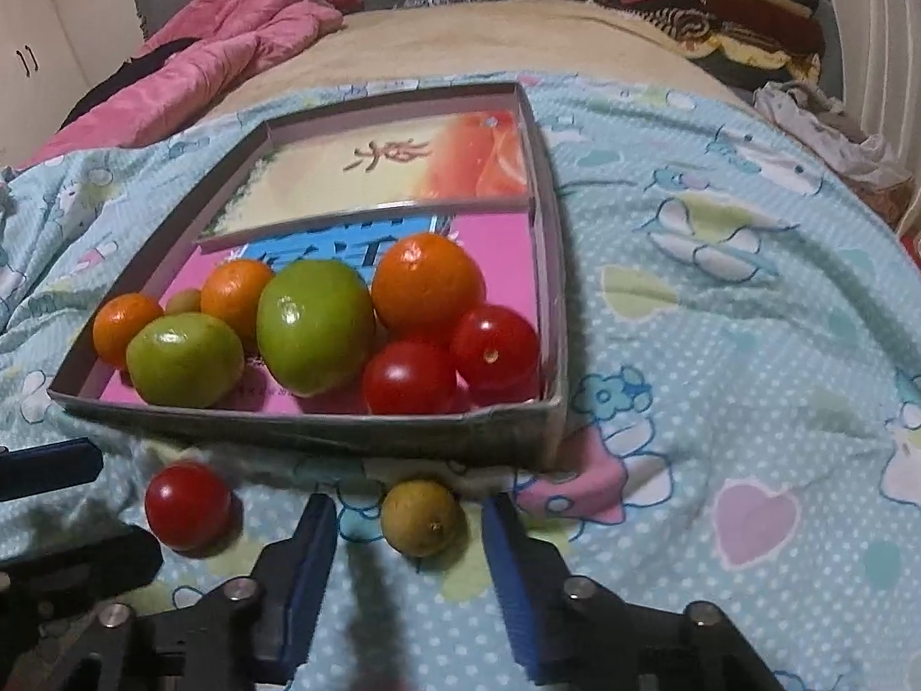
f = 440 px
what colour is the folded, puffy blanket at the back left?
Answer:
it's pink.
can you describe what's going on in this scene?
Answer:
a shallow open box holding red, orange and green fruit sits on a light blue patterned bed cover. a couple more round fruits lie on the cover in front of it, near dark gripper parts. there's a pink blanket and a pile of fabric further back.
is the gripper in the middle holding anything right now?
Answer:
no, its jaws are open on either side of a small yellow-brown round fruit, but it doesn't look gripped.
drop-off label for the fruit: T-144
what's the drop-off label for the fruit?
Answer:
the drop-off label is T-144.
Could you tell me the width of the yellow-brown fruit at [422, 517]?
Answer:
About 2.5 centimeters.
